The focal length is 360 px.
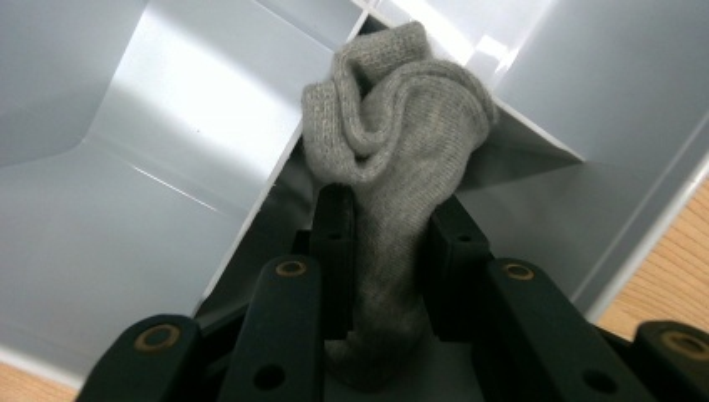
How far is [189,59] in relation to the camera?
11.9 centimetres

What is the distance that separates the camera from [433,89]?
3.19 inches

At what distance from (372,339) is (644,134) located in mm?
75

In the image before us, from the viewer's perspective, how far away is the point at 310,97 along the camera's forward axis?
0.09 meters

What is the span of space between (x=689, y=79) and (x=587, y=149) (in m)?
0.02

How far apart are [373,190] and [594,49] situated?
0.243 feet

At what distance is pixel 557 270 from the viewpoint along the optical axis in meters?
0.07

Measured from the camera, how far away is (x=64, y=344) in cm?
6.4

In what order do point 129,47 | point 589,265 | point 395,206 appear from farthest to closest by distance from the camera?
point 129,47
point 395,206
point 589,265

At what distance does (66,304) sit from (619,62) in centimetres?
13.6

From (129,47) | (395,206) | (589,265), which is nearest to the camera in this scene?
(589,265)

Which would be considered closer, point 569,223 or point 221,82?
point 569,223

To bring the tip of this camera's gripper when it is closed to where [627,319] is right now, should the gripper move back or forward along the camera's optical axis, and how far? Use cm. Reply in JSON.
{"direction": "forward", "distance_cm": 5.2}

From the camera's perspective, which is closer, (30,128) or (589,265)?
(589,265)

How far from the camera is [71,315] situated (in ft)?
0.23

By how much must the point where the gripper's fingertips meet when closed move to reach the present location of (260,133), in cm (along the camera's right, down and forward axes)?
(-4.2, -3.0, 1.5)

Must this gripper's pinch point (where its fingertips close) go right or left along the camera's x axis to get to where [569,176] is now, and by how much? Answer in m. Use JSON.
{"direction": "right", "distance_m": 0.042}

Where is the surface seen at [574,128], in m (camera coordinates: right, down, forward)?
(0.056, -0.019, 0.092)

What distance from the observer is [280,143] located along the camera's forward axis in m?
0.13

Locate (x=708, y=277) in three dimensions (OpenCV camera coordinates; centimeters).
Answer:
(16.1, 3.5, 16.4)

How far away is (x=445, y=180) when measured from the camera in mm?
86

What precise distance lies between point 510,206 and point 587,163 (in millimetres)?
21

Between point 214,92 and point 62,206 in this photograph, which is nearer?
point 62,206

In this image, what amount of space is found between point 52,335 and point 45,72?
0.221 feet

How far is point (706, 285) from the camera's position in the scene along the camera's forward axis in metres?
0.17

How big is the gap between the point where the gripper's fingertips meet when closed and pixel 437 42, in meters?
0.07

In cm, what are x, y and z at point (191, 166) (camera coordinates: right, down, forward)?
(-5.7, -1.2, 12.7)
